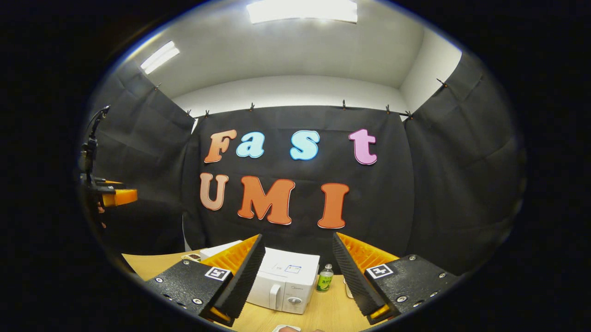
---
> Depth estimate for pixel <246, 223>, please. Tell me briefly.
Depth: 0.797 m.
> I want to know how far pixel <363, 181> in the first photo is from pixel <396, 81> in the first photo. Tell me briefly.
Roughly 1.998 m.
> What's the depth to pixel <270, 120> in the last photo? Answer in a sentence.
It's 0.990 m away.
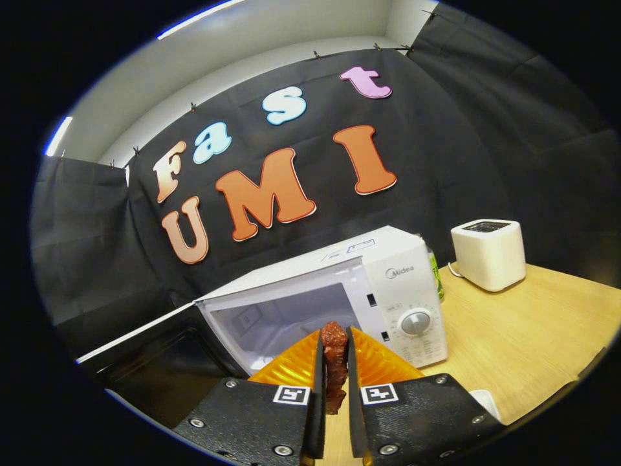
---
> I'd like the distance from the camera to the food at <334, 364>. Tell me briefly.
Roughly 0.098 m.
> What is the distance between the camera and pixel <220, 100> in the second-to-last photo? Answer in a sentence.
I'd estimate 1.739 m.
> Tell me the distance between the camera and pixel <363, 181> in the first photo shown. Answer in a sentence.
Its depth is about 0.769 m.
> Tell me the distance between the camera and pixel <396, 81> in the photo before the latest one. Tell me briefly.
1.395 m, roughly.
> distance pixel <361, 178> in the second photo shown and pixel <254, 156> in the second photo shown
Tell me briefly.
Straight line: 0.416 m.
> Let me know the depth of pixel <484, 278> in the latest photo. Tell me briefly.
0.331 m.
